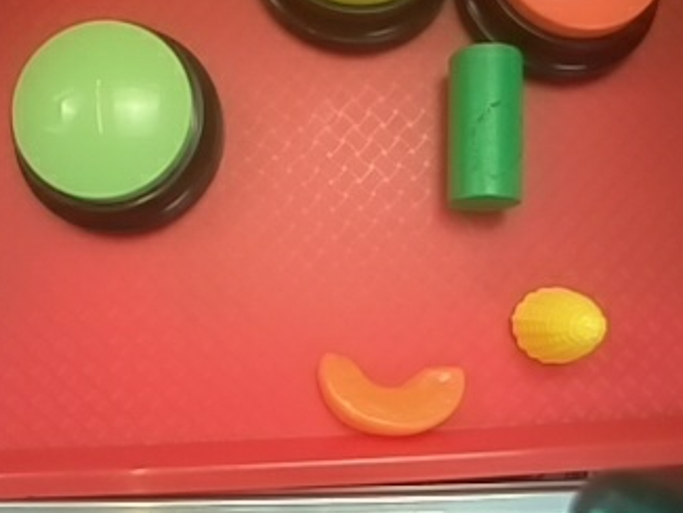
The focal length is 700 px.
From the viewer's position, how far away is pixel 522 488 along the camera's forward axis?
0.280 m

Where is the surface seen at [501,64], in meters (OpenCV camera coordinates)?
(0.062, -0.075, 0.281)

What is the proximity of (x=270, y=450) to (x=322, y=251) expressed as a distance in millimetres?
86

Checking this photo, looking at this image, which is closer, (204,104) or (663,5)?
(204,104)

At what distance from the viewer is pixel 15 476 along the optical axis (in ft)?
0.862

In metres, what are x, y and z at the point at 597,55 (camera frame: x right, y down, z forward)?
(0.106, -0.083, 0.297)

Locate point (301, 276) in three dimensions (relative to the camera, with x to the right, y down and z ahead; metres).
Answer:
(-0.017, 0.008, 0.292)

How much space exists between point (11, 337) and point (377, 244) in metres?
0.158

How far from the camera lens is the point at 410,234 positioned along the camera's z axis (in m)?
0.298

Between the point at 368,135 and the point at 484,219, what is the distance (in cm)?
6.1

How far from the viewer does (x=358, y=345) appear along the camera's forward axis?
0.949 ft

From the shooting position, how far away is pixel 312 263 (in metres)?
0.293

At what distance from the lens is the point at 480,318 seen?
0.295m

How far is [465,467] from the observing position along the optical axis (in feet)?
0.899

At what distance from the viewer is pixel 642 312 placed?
0.986 feet

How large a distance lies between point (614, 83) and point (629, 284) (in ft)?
0.292

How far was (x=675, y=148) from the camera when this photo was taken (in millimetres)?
312

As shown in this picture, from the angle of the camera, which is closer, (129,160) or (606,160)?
(129,160)

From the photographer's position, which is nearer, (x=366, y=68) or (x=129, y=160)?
(x=129, y=160)

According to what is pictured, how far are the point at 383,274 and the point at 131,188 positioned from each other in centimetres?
10.7

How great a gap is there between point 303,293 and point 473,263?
0.073 metres
